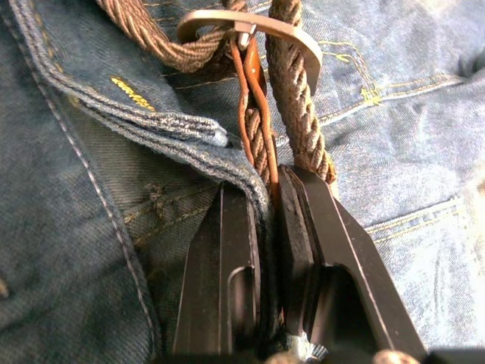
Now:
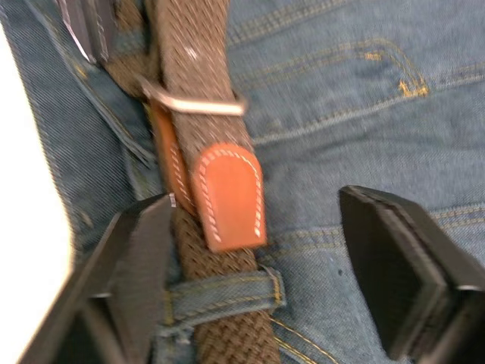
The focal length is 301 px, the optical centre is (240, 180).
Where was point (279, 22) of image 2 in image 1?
hidden
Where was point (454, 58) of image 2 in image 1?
[391, 73]
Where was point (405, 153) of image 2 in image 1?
hidden
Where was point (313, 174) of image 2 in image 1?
hidden
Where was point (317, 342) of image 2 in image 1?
out of view
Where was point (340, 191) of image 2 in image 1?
on the gripper
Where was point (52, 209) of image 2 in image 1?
out of view
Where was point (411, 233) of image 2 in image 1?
on the gripper
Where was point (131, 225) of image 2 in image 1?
on the gripper
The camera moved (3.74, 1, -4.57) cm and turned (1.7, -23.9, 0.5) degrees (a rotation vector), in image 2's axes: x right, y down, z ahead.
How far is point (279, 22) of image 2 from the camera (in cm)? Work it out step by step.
In image 1: hidden, so can't triangulate
Depth by eye ≈ 17.8 cm
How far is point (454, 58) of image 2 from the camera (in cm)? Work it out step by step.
In image 1: (391, 73)
Lens distortion: small
Corrected for the turn = (391, 73) rotated by (-1.7, 23.9, -0.5) degrees = (600, 40)
Shift in x = 600 - 454 = 146 px
Pixels from centre = 600 - 240 = 360 px
Depth = (focal length · move right - pixels from centre · move ahead) / shift = (301 · 3.74 - 360 · (-4.57)) / 146 = (1125.74 - (-1645.2)) / 146 = 2770.94 / 146 = 19.0 cm
